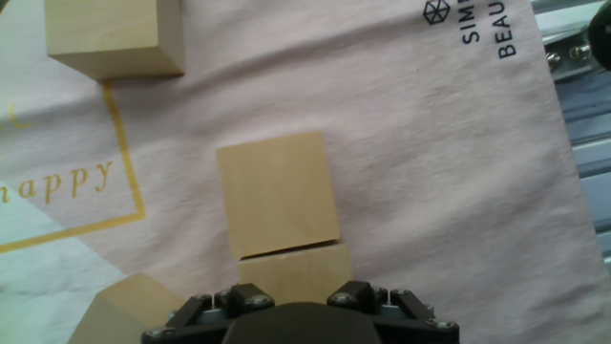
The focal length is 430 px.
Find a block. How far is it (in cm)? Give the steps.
Position in the image: (115, 39)
Endpoints: (47, 40), (182, 40)
Apparent span = 182 - 47 = 135 px
Physical span ≈ 7.7 cm
Distance from the camera = focal length × physical span / apparent span = 430 × 7.7 / 135 = 24.5 cm
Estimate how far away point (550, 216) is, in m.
0.29
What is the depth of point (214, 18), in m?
0.29
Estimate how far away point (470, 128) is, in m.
0.29
